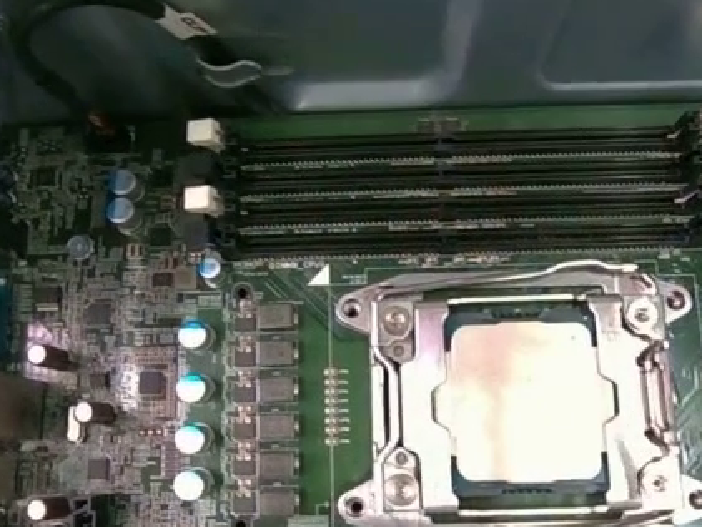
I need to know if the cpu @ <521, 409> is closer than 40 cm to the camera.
yes
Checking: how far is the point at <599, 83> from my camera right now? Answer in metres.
around 0.200 m
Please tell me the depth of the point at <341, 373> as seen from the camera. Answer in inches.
around 7.4 in
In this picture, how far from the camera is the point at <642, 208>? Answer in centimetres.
around 19.4 cm
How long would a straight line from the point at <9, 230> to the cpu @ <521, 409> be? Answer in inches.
around 6.1 in
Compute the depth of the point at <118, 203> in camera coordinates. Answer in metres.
around 0.195 m
